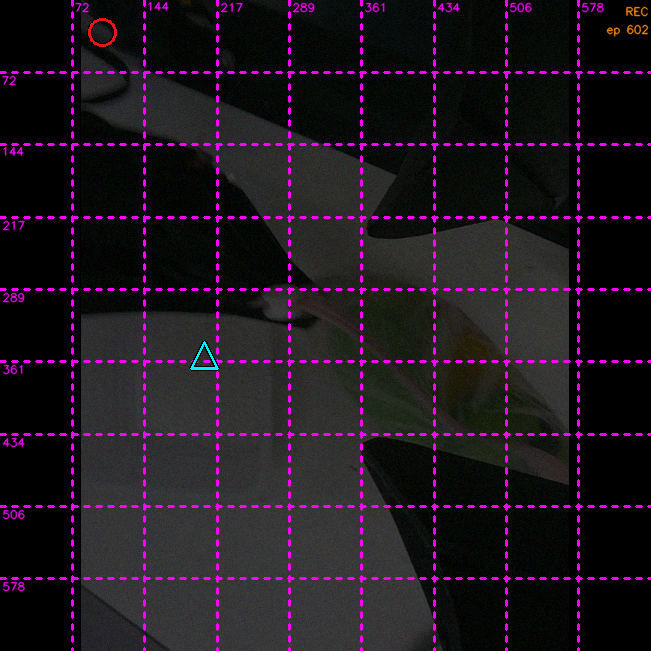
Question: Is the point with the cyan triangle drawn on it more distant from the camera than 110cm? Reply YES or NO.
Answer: NO

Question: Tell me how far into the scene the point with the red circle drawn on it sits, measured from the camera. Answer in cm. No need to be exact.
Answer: 55cm

